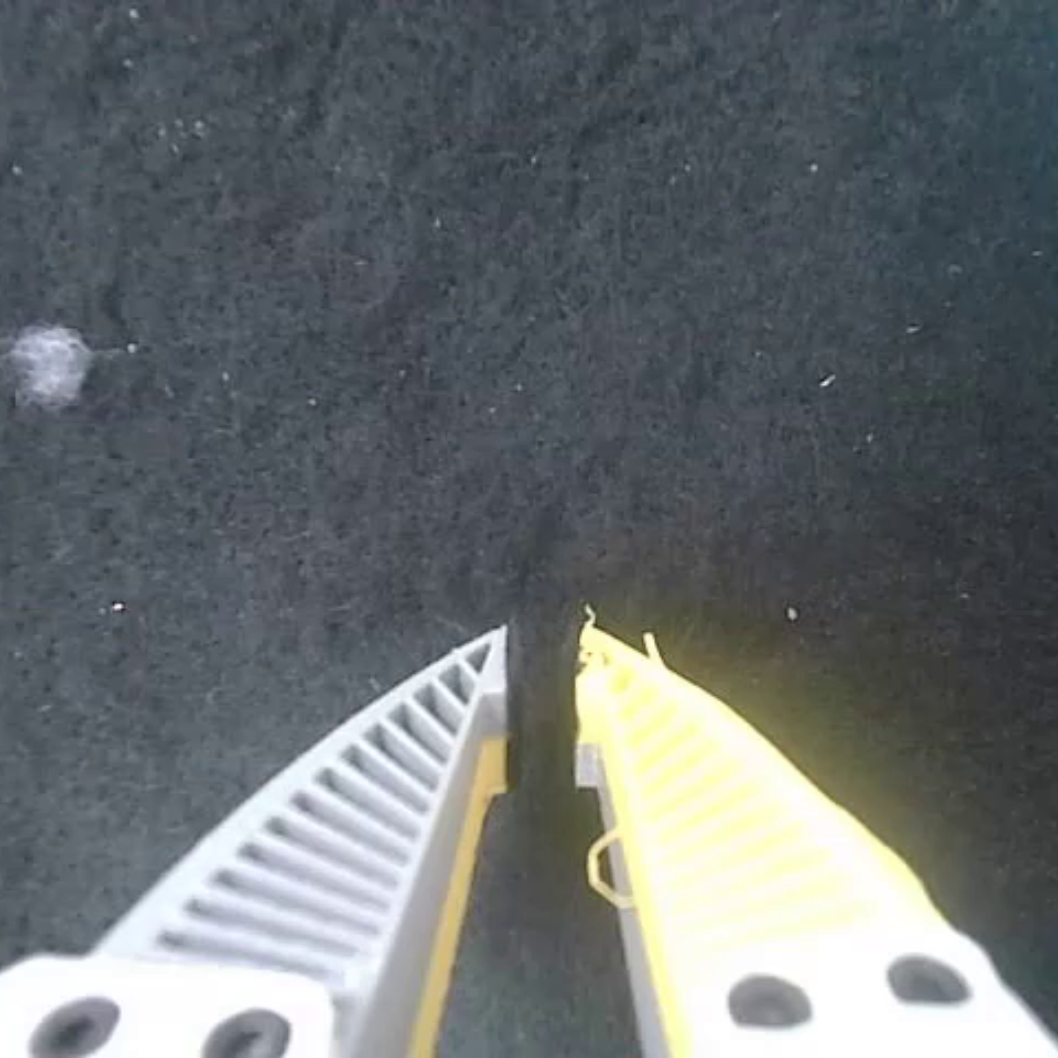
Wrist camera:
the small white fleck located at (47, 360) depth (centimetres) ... 14
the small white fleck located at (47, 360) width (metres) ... 0.01
